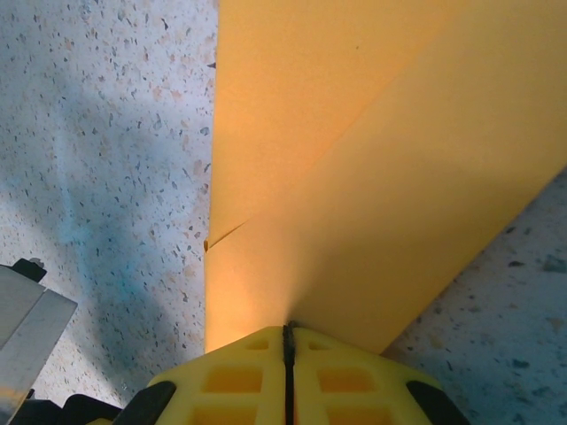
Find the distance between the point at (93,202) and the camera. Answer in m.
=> Approximately 0.144 meters.
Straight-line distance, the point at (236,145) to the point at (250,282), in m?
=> Approximately 0.038 meters.
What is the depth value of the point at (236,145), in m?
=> Approximately 0.088 meters.
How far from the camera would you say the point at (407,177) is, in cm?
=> Approximately 6.5 centimeters.
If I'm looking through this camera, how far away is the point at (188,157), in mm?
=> Approximately 102 millimeters.
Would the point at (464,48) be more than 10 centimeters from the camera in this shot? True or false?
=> False.
